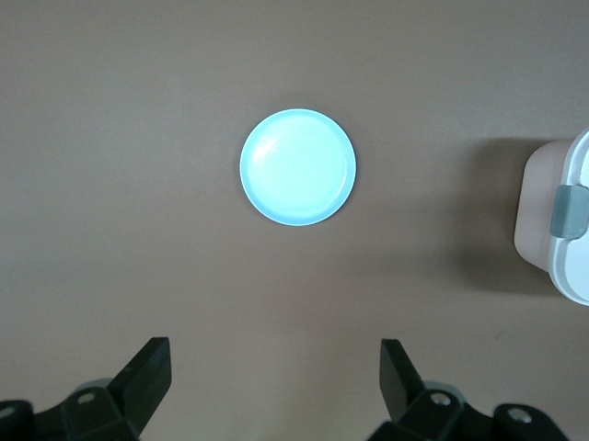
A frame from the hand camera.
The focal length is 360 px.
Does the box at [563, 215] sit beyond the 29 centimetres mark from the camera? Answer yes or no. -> Yes.
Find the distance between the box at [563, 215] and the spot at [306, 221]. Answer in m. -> It's about 0.346 metres.
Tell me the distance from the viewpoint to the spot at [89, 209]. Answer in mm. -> I'd say 612 millimetres.
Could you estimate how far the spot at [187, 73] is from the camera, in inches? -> Looks like 22.4 inches.
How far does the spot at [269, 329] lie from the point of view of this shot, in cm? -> It's 63.3 centimetres away.
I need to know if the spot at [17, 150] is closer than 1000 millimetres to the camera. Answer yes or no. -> Yes.
